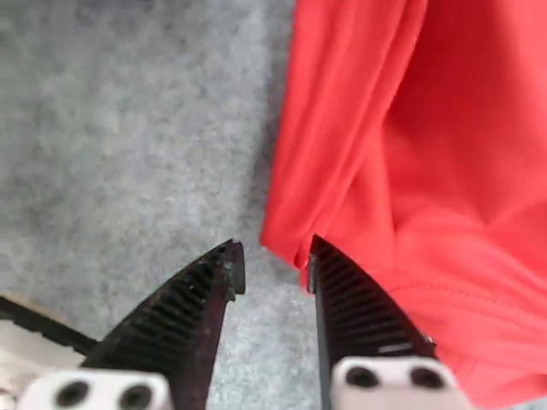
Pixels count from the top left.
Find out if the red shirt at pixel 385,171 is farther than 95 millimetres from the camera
yes

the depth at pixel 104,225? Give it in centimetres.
16.1 centimetres

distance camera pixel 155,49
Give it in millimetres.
130 millimetres

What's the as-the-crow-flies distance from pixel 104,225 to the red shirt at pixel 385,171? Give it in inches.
4.5 inches

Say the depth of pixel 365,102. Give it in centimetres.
13.1 centimetres

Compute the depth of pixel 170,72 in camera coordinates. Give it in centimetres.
13.4 centimetres

